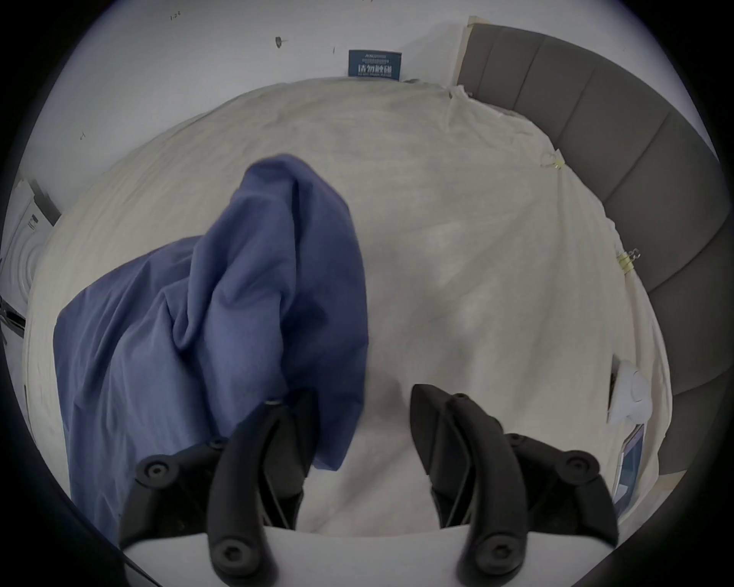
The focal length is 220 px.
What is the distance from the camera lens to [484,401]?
4.21 inches

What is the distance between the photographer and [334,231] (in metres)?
0.113

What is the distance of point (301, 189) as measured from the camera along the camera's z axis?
0.104m

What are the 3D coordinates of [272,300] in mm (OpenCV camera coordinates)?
(-43, 3, 92)

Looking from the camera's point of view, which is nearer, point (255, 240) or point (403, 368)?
point (255, 240)

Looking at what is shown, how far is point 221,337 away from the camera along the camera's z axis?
0.263 feet

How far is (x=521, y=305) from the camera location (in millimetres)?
131

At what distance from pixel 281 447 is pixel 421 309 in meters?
0.104

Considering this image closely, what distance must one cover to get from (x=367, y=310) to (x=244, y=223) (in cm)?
8.3

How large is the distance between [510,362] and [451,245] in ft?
0.302

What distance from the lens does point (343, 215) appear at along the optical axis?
0.380 feet

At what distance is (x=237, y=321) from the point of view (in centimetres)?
8.2

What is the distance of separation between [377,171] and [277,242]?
0.463 feet

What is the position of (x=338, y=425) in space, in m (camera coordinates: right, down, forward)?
(-0.015, 0.069, 0.100)

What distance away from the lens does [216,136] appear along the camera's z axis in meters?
0.247

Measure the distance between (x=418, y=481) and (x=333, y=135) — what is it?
0.338 m

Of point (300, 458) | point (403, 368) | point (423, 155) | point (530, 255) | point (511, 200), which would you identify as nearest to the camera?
point (300, 458)

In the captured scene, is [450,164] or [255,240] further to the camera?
[450,164]

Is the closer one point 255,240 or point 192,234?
point 255,240

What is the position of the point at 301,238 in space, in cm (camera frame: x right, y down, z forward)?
(-3.3, -2.8, 10.5)

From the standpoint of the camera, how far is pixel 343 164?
0.191 metres

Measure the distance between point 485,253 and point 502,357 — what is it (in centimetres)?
7.8

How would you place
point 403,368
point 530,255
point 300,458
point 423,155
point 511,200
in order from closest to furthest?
point 300,458, point 403,368, point 530,255, point 511,200, point 423,155
